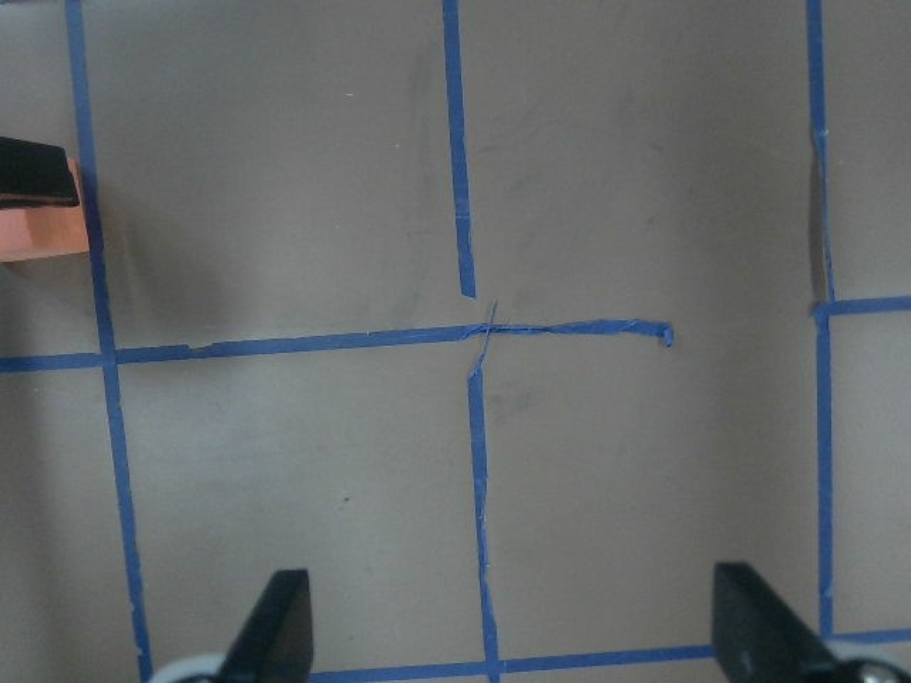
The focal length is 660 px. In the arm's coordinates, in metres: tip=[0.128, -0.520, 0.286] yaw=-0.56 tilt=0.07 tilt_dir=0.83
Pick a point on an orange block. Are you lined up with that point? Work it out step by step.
Orange block: pixel (49, 231)
Spot straight below the gripper: (474, 415)
Offset right in the picture ≈ -0.253 m
Offset up in the picture ≈ 0.125 m
Picture right, in the arm's axes = (cos(yaw), sin(yaw)) = (cos(-0.56), sin(-0.56)) = (0.847, -0.531)
Picture up, in the arm's axes = (-sin(yaw), cos(yaw)) = (0.531, 0.847)
Move = offset right · picture right + offset up · picture up = -0.253 · (0.847, -0.531) + 0.125 · (0.531, 0.847) = (-0.148, 0.240) m
New position = tip + move = (0.128, -0.520) + (-0.148, 0.240) = (-0.020, -0.280) m
Length of the move = √((-0.148)² + 0.240²) = 0.282 m
Lined up (within 0.02 m)? 0.282 ≥ 0.02, so no
